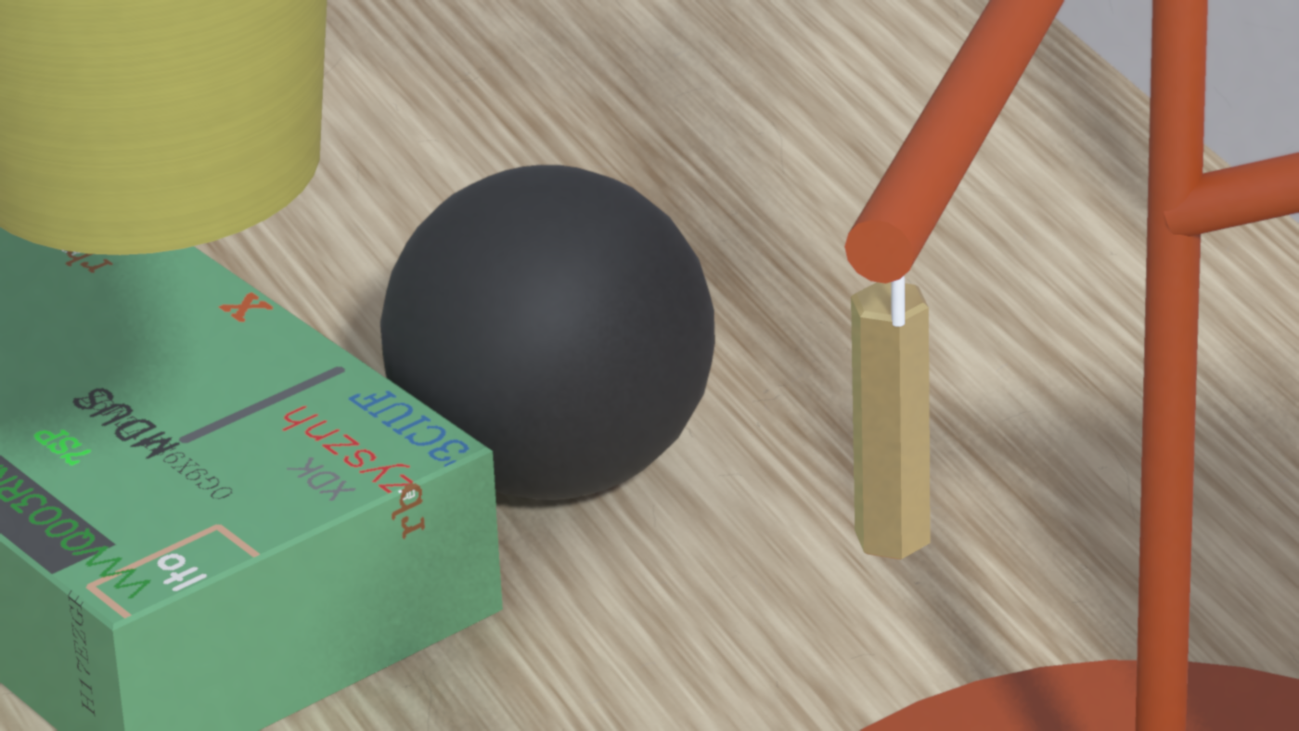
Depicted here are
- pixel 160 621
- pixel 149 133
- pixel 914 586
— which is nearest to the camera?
pixel 149 133

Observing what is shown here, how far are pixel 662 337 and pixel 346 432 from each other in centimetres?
6.4

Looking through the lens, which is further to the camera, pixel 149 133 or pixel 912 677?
pixel 912 677

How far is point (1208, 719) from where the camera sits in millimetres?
868

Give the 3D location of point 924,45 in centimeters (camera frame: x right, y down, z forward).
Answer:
(6.4, -7.4, 111.0)

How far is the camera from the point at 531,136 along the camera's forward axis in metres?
1.082

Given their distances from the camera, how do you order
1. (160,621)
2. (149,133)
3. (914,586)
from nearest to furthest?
(149,133)
(160,621)
(914,586)

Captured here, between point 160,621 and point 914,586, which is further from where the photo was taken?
point 914,586

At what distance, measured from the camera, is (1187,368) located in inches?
29.88

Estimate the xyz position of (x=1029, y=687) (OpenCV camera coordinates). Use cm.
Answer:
(7.0, 5.9, 87.8)

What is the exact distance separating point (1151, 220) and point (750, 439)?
24.0 centimetres

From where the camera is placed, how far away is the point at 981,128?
589 millimetres

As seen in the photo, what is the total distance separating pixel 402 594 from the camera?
2.978 feet

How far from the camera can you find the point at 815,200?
3.456 ft

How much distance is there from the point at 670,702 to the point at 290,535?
0.079 m

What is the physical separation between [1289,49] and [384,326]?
2.062m

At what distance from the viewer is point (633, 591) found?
0.932m

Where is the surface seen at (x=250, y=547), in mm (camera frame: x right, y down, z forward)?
(-74, 34, 882)

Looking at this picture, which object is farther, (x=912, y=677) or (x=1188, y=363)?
(x=912, y=677)

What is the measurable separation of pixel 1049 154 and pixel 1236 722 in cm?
22.9

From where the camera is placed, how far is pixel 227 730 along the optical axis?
2.929 feet

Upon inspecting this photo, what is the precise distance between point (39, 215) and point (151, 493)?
0.170 m

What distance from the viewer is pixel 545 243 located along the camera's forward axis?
92.1 centimetres
